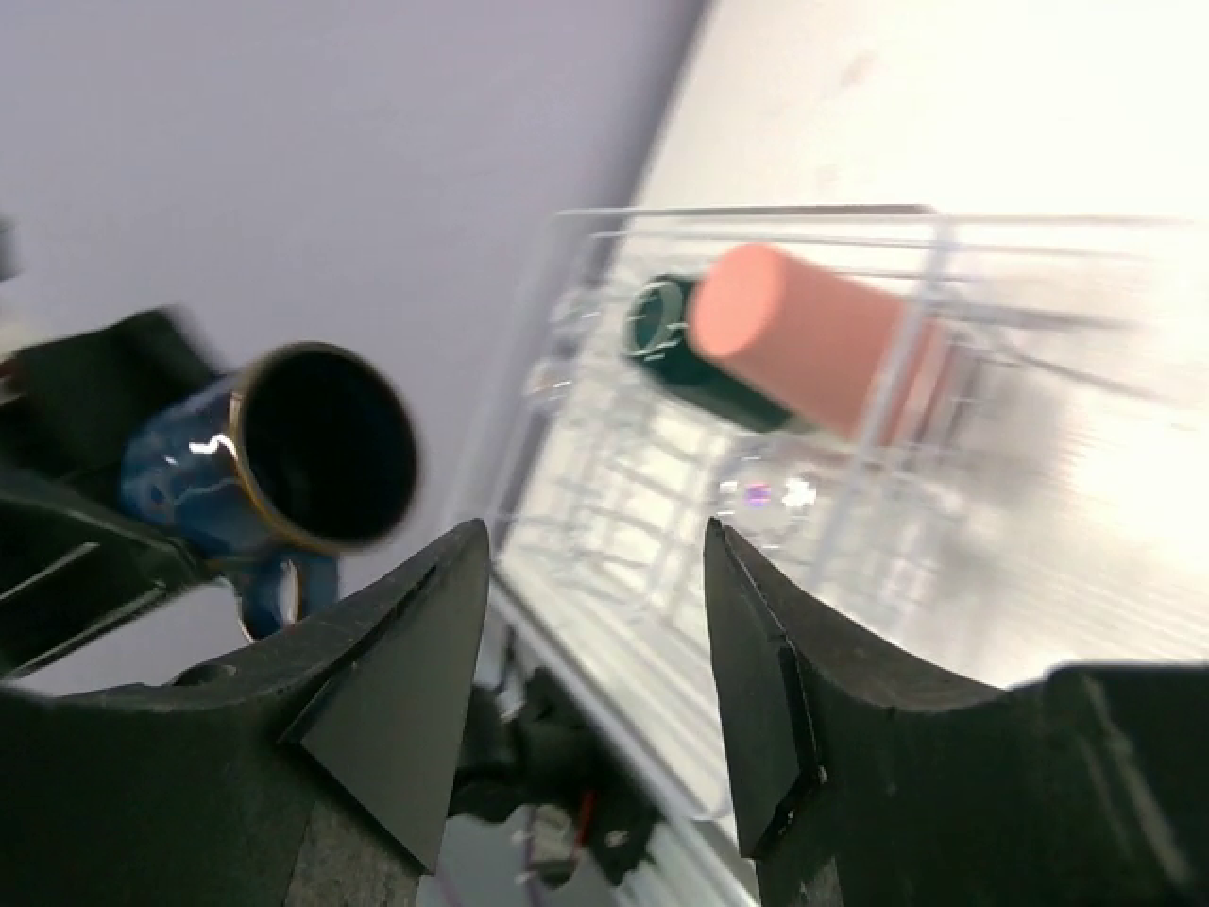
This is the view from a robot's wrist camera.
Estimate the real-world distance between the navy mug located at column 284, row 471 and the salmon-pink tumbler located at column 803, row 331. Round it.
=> Best guess: 24 cm.
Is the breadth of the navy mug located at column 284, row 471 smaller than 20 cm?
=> yes
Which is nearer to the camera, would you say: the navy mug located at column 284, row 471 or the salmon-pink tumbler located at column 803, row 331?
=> Should be the navy mug.
